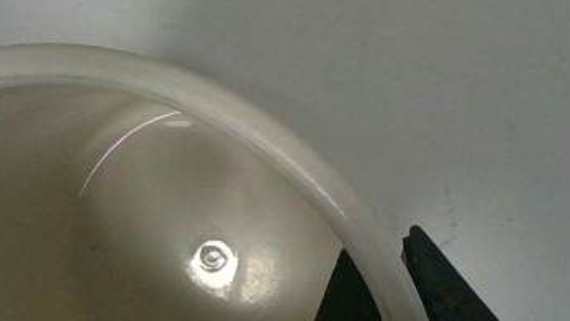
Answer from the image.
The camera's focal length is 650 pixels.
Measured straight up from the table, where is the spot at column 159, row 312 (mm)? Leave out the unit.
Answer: 30
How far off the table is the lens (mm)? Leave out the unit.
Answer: 184
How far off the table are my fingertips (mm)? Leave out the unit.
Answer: 81
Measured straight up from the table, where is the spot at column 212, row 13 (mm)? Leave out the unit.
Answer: 0
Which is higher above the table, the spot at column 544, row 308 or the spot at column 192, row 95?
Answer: spot at column 192, row 95
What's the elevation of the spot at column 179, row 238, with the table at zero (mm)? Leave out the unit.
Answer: 30
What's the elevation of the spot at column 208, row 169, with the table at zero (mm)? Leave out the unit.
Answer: 32
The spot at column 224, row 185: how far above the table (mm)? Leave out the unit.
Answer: 31
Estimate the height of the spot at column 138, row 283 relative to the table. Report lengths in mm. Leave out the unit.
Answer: 32
